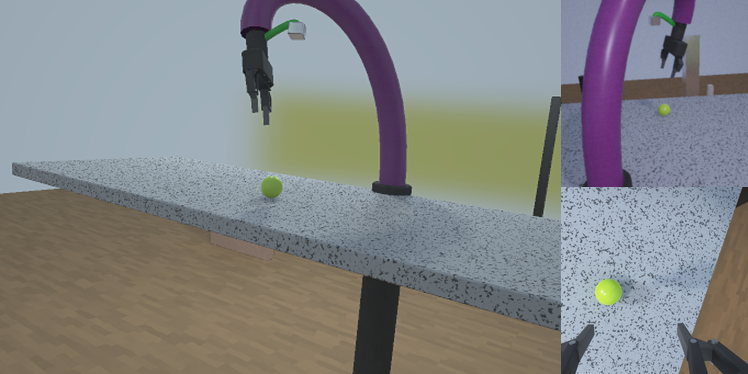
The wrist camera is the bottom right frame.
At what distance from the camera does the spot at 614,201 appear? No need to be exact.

About 0.29 metres from the camera.

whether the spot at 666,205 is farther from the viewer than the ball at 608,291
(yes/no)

yes

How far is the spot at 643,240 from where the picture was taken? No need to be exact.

About 0.31 metres from the camera.

